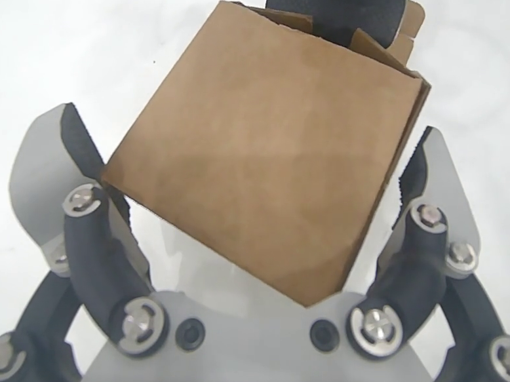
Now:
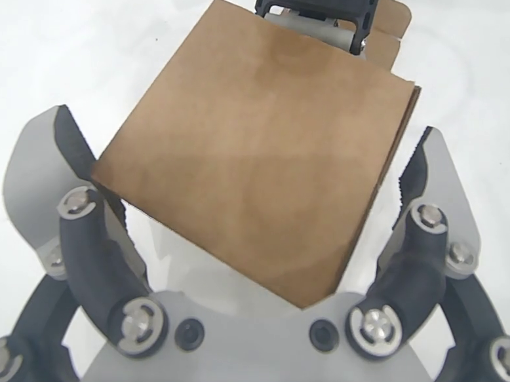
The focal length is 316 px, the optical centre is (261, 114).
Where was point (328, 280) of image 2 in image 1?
on the gripper
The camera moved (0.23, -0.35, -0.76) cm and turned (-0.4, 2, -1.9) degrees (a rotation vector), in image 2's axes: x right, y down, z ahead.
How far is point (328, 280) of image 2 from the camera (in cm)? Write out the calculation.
In image 1: it moves with the camera, so can't triangulate
Estimated depth ≈ 8.6 cm
